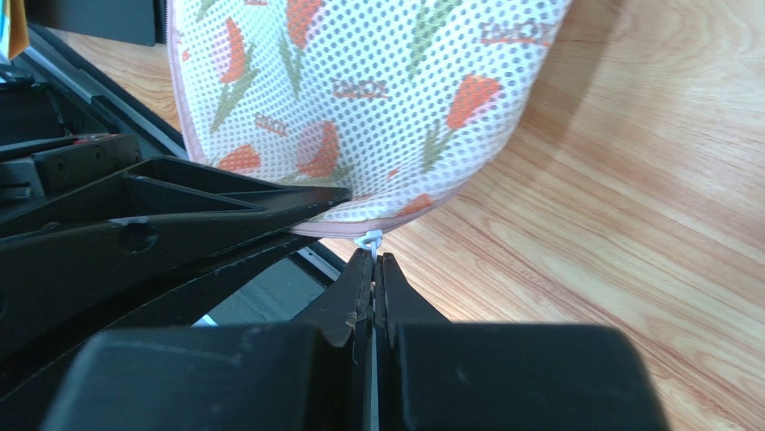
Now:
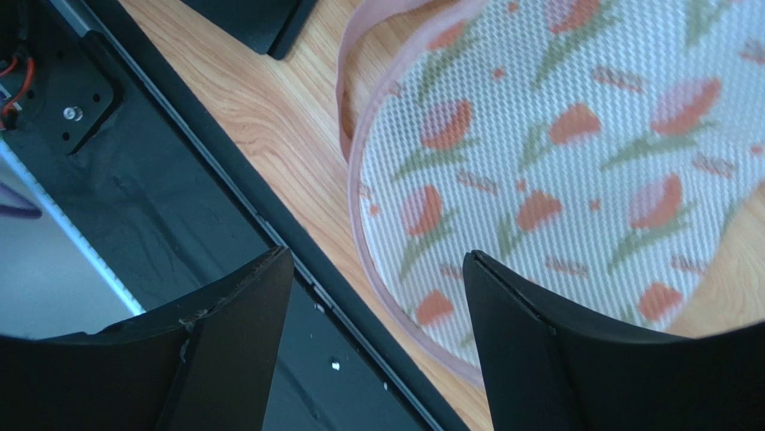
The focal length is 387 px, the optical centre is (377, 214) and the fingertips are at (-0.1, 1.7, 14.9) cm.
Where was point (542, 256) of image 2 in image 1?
[330, 84]
